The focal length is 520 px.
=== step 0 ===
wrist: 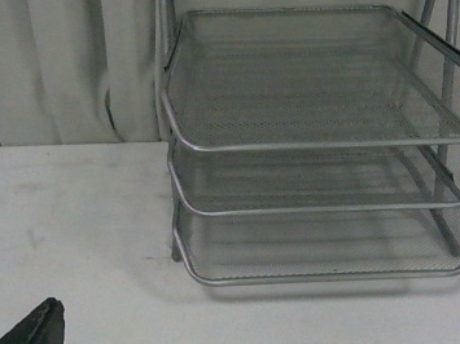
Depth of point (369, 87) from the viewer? 73.2 cm
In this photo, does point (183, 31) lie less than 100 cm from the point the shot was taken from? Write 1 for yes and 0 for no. 1
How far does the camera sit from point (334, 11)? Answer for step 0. 67.1 cm
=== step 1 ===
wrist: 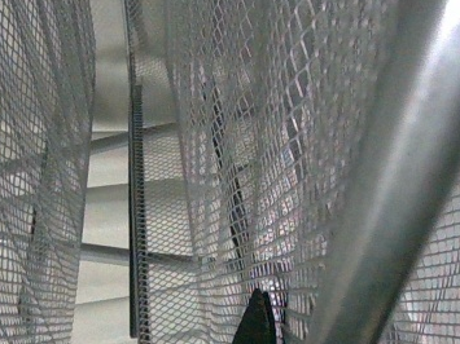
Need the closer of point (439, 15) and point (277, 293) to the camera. Point (439, 15)
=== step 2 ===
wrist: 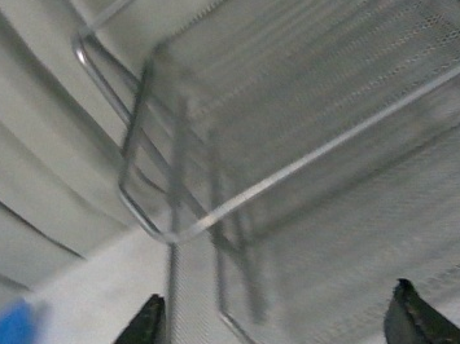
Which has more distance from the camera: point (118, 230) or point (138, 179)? Point (118, 230)
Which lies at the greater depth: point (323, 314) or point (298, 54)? Point (298, 54)
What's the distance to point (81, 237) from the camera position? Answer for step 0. 55.9 cm
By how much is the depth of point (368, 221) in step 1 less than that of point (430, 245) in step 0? 47.9 cm
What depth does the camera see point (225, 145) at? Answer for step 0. 39.1 cm
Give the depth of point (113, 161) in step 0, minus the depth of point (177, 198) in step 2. 33.0 cm
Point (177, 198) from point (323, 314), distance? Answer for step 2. 15.4 cm
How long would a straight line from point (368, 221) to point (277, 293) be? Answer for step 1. 3.1 cm
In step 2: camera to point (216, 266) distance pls 42.4 cm
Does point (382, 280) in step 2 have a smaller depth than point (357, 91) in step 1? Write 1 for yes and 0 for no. 0
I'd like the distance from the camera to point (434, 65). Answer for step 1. 6.2 cm
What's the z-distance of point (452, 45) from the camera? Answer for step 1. 6.1 cm
